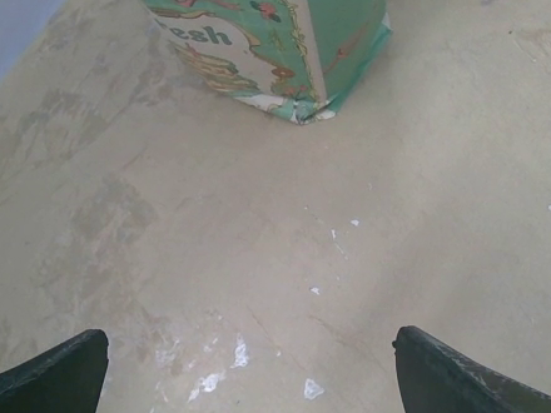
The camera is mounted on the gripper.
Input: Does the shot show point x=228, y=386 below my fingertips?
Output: Yes.
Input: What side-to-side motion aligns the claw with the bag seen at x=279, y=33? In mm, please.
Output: From here, 12 mm to the right.
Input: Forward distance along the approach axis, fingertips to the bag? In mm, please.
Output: Estimated 272 mm.
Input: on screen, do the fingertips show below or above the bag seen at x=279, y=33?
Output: The fingertips appear below the bag seen at x=279, y=33 in the photo.
